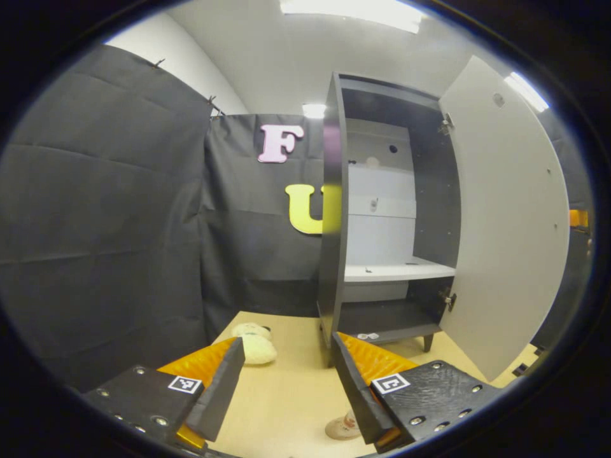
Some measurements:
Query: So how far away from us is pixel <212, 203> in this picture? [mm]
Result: Somewhere near 295 mm.
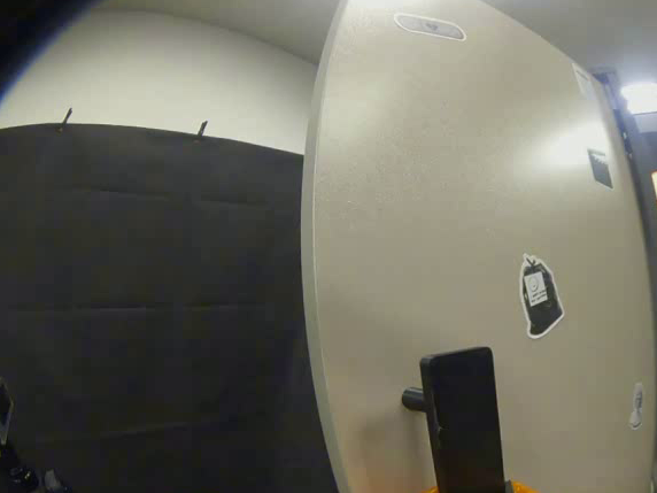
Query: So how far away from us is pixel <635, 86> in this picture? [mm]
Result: Somewhere near 1615 mm.
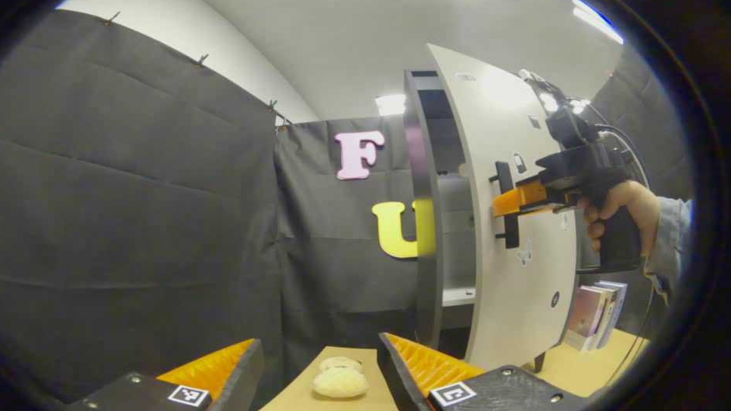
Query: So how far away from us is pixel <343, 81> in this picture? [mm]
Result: Somewhere near 2869 mm.
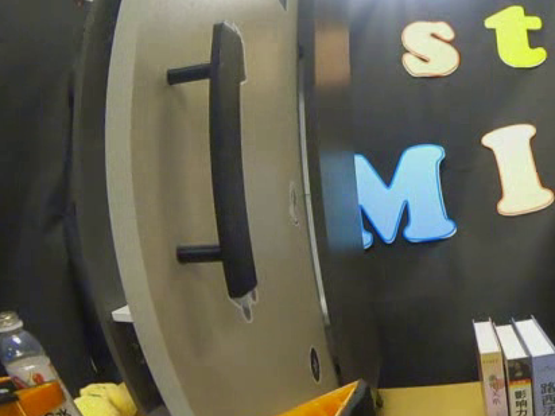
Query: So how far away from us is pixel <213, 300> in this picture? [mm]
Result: Somewhere near 245 mm.
